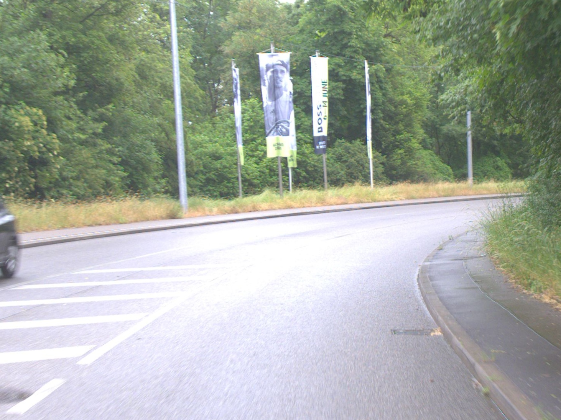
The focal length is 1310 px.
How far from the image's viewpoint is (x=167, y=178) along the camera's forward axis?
59.6m

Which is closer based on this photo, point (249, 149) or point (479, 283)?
point (479, 283)

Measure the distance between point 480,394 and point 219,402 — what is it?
1.98 m

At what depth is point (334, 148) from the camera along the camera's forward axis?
6912 cm

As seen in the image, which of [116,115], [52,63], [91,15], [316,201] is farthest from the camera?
[316,201]

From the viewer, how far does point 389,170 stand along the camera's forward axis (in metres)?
77.9

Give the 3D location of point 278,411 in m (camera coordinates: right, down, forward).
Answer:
(-0.01, 1.35, 8.83)

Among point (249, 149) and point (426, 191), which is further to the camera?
point (426, 191)

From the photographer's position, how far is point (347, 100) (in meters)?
77.9

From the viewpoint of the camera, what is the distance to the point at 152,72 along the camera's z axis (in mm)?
62321

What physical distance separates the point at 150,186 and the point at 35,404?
162 feet

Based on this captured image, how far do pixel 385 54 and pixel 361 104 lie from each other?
3.32m

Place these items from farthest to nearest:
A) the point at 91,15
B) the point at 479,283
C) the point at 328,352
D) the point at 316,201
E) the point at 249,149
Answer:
the point at 249,149 > the point at 316,201 > the point at 91,15 > the point at 479,283 > the point at 328,352

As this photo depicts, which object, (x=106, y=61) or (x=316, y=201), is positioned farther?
(x=316, y=201)

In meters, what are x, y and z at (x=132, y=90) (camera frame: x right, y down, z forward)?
(-6.20, -4.98, 55.15)

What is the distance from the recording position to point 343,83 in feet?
253

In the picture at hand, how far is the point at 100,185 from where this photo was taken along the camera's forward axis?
161ft

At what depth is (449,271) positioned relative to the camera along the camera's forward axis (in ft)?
70.9

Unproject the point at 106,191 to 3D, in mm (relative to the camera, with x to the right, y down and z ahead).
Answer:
(-6608, -709, 49806)

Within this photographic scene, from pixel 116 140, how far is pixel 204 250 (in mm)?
23536

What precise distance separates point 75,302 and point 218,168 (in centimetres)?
5176

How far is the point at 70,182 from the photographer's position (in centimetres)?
4689

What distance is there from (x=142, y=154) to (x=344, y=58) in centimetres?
2315
